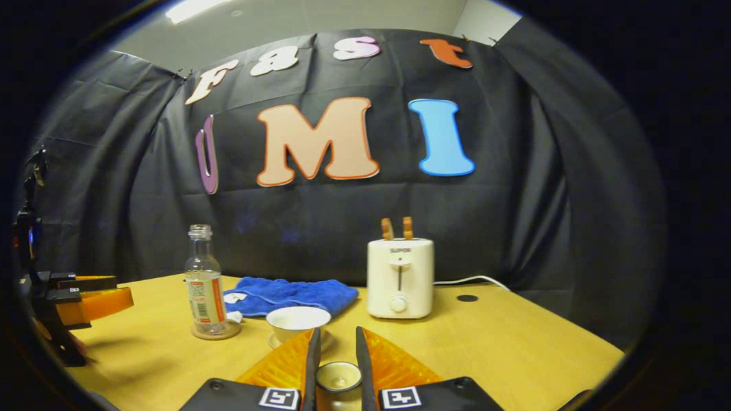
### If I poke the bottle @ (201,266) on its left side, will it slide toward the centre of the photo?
yes

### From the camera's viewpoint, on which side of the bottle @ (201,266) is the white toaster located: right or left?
right

